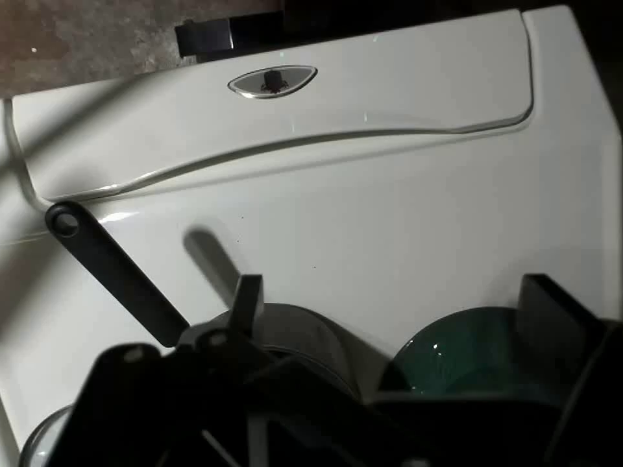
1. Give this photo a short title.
Gripper over cookware on a white surface
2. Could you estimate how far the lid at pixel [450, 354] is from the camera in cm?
51
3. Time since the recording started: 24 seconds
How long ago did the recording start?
The recording started 24 seconds ago.
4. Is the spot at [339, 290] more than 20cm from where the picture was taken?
yes
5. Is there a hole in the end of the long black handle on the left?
Yes, there is.
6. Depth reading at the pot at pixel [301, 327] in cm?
44
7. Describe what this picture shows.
A glossy white surface with a raised curved panel and a small oval badge fills most of the view. Round cookware-like items, including a dark green one, sit near the bottom, partly hidden by the black gripper. A long black handle with a hole in its end points toward the upper left.
